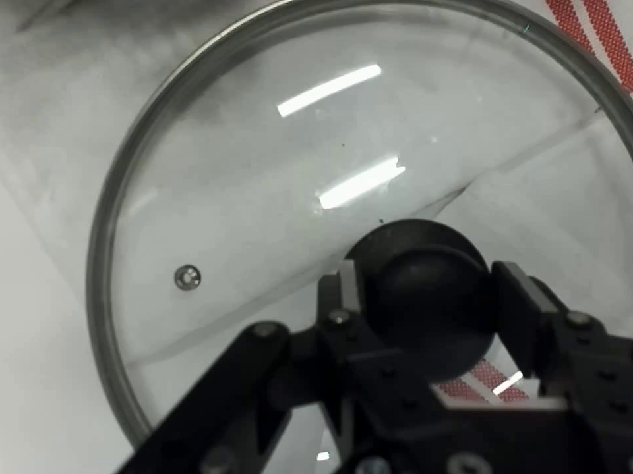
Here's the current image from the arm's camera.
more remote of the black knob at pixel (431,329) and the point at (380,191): The point at (380,191)
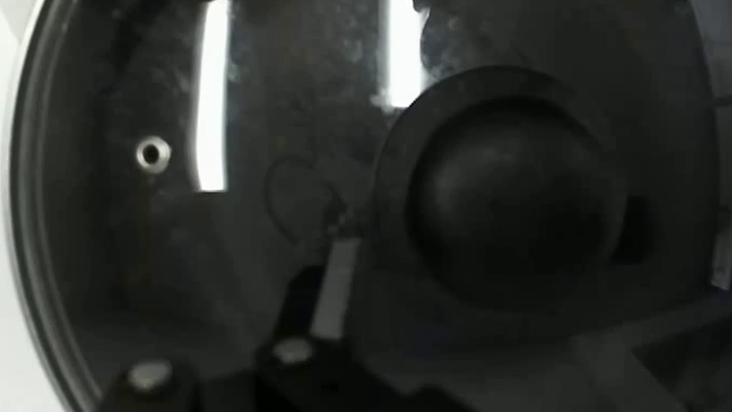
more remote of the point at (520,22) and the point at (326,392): The point at (520,22)
